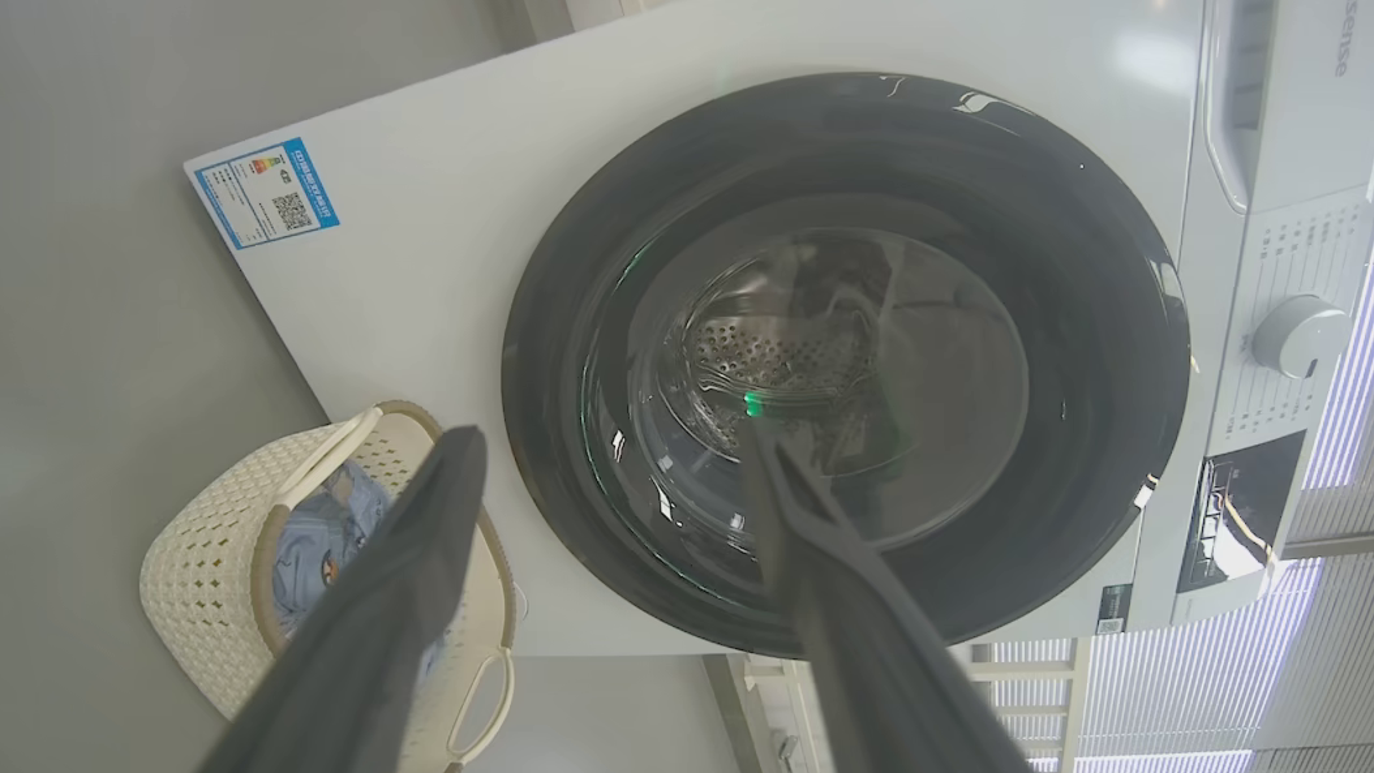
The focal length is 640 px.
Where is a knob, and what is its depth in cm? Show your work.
Position in the image: (1300, 340)
Edge pixels: (1283, 373), (1321, 300)
Apparent size = √((1321 - 1283)² + (373 - 300)²) = 82 px
Real size ≈ 5.2 cm
Depth = focal length × real size / apparent size = 640 × 5.2 / 82 = 40.6 cm
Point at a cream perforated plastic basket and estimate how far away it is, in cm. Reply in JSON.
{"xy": [205, 578], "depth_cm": 40.1}
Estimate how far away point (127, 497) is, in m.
0.43
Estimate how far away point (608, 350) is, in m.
0.48
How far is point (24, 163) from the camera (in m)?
0.40
